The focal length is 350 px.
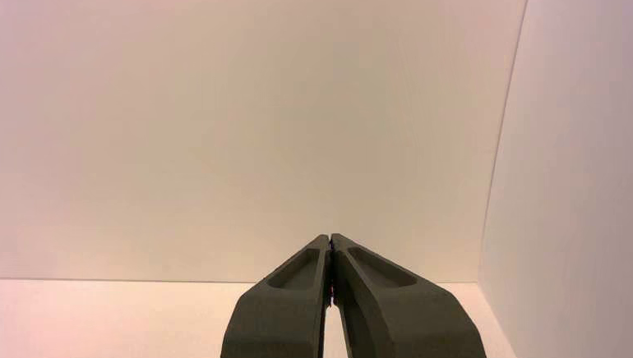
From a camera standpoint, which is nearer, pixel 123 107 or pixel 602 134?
pixel 602 134

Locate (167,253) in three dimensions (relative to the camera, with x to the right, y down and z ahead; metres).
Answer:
(-0.285, 0.143, 0.659)

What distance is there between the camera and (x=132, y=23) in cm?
51.0

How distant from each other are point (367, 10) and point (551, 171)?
32.9cm

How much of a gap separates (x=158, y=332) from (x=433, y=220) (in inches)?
19.76

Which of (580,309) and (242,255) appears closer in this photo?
(580,309)

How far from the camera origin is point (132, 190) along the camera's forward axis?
2.003 ft

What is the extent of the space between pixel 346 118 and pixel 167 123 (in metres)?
0.288

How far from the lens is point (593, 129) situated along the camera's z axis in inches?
15.25

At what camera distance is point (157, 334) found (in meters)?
0.560

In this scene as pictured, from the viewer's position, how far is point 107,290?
661 millimetres

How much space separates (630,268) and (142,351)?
63.4 centimetres

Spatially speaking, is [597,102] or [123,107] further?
[123,107]

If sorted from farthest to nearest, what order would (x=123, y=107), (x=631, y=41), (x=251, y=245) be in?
(x=251, y=245) → (x=123, y=107) → (x=631, y=41)

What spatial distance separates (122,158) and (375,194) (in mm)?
436

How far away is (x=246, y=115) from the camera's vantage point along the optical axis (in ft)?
1.810

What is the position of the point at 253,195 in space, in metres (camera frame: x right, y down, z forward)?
(-0.109, 0.029, 0.604)

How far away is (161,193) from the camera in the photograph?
0.610 meters

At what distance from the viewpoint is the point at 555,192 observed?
447 millimetres

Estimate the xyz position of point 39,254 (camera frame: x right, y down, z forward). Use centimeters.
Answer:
(-55.1, 15.0, 67.7)

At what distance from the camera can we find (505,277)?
56.2 cm

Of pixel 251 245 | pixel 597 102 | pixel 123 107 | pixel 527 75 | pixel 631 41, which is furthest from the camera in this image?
pixel 251 245

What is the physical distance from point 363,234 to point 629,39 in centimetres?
42.5
